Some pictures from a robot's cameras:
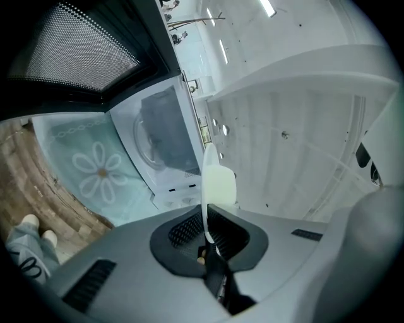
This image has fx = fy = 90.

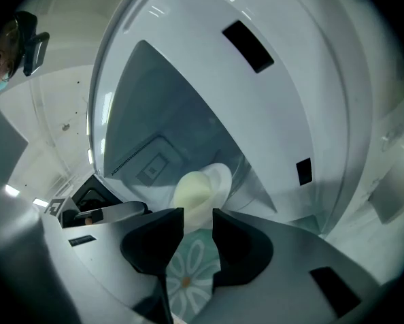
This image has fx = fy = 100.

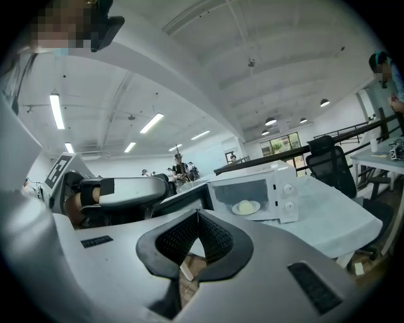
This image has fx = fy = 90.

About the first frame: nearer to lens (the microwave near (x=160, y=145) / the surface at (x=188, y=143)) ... microwave near (x=160, y=145)
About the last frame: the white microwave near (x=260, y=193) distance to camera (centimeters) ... 56.9
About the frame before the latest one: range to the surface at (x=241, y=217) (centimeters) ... 7.5
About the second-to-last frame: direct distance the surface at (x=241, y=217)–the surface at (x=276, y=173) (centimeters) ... 4.3
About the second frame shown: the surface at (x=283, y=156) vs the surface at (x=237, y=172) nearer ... surface at (x=283, y=156)
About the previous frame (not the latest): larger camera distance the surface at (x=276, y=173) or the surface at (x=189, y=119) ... surface at (x=189, y=119)
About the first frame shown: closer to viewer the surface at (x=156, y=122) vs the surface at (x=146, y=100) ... surface at (x=146, y=100)
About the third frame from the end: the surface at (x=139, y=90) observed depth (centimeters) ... 17.6
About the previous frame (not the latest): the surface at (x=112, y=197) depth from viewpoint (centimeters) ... 19.9
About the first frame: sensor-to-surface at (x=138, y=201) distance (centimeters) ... 27.4
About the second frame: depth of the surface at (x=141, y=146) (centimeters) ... 29.8
